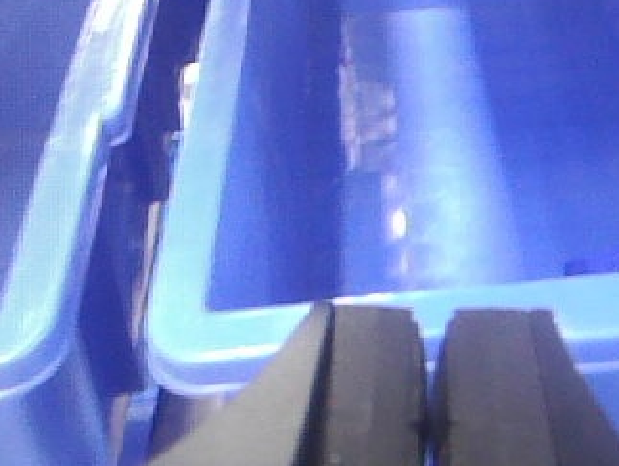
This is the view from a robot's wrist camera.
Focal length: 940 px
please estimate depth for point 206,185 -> 33.1 cm
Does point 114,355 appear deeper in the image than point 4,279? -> no
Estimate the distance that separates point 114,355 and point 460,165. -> 26.6 cm
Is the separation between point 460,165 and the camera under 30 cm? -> no
